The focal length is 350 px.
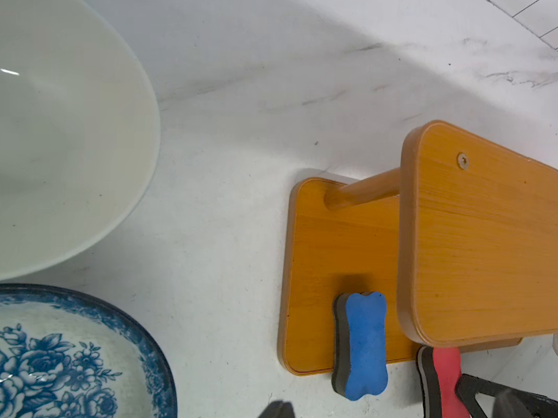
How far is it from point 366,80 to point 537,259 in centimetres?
21.2

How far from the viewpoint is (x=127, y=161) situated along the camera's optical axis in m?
0.198

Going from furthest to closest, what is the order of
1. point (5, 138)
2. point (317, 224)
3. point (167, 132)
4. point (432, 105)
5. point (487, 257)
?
point (432, 105), point (317, 224), point (167, 132), point (5, 138), point (487, 257)

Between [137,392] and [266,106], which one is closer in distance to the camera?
[137,392]

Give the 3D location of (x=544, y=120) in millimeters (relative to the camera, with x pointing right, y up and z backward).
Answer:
(388, 125, -434)

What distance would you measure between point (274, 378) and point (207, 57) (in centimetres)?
21.4

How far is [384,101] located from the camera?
0.321 meters

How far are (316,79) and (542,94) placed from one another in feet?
1.272

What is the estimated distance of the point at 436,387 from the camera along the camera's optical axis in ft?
0.817

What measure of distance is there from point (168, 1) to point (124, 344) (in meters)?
0.199

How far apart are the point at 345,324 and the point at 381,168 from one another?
137mm

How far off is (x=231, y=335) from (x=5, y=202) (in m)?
0.132

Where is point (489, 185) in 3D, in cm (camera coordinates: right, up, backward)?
(10.8, 1.2, -15.9)

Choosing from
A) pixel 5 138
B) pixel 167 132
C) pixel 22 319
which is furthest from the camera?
pixel 167 132

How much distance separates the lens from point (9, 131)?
0.730 feet

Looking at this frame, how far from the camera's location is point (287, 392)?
25.8cm

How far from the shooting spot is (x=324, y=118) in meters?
0.294

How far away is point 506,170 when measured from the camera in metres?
0.165

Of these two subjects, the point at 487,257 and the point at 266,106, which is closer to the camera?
the point at 487,257

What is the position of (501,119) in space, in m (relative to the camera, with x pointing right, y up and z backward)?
(0.284, 0.109, -0.393)

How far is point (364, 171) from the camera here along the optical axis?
30.3 centimetres

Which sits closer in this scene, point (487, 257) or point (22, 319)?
point (487, 257)

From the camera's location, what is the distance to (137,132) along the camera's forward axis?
0.194 m
